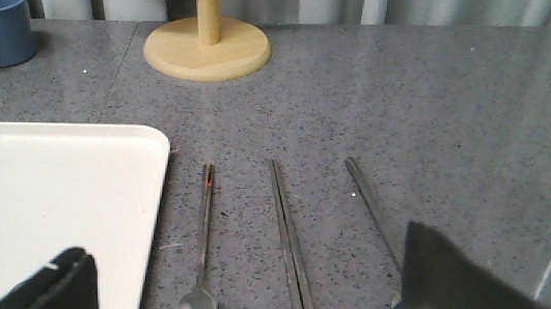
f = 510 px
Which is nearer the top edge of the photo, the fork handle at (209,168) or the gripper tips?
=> the fork handle at (209,168)
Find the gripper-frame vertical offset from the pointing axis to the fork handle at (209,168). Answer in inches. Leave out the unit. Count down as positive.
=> 4.0
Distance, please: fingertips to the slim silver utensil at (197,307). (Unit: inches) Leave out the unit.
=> 8.1
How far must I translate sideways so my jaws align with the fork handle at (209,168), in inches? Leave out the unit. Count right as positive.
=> -1.4
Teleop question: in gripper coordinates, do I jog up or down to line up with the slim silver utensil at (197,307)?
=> down
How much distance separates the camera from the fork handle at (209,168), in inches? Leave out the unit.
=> 16.9
